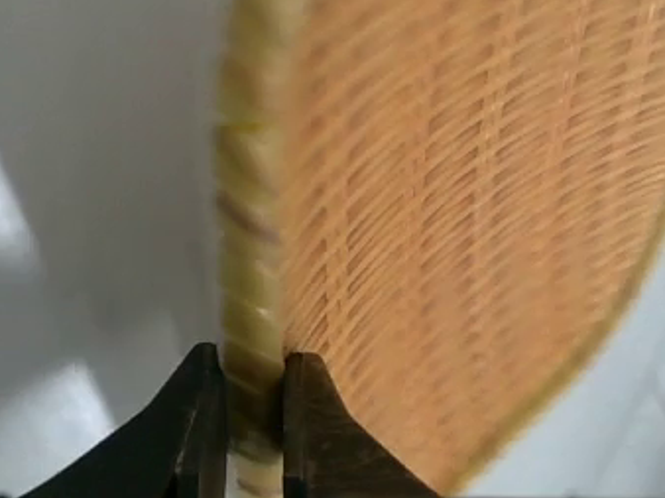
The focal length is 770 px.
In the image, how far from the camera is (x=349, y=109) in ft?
0.503

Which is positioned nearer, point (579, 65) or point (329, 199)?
point (329, 199)

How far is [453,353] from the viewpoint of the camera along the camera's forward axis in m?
0.216

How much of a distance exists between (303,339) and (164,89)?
0.057 metres

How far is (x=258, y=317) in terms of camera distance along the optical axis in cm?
13.6

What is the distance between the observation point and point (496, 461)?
270mm

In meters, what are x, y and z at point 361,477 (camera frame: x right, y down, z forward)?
(0.003, 0.025, 0.084)

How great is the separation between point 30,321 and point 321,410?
5.9 cm

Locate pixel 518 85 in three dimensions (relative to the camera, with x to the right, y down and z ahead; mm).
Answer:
(47, -41, 199)

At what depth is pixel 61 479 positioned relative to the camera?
0.083 m

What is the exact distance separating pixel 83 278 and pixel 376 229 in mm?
65

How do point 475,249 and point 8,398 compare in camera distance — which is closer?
point 8,398

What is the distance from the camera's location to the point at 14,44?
0.401 ft

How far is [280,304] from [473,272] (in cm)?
8.6

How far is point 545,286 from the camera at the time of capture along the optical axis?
0.243 meters

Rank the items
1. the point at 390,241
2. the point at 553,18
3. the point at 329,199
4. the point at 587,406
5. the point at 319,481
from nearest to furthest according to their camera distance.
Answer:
the point at 319,481 → the point at 329,199 → the point at 390,241 → the point at 553,18 → the point at 587,406

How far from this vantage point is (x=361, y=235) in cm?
16.8

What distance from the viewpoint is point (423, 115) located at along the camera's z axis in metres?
0.174

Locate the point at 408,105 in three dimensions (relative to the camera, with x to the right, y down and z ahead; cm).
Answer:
(1.6, -3.1, 16.9)

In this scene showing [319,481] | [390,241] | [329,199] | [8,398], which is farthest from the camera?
[390,241]

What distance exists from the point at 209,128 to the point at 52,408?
6.2 cm

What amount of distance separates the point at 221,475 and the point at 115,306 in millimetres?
41

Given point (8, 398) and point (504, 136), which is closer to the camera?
point (8, 398)
